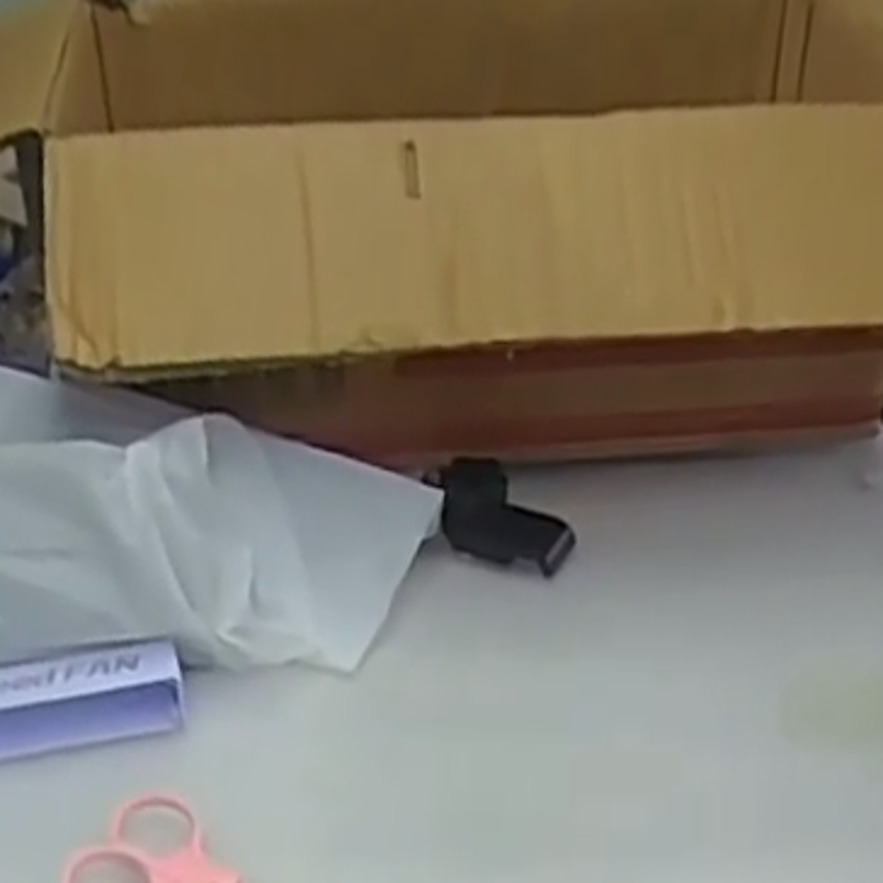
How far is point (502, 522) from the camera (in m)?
0.652
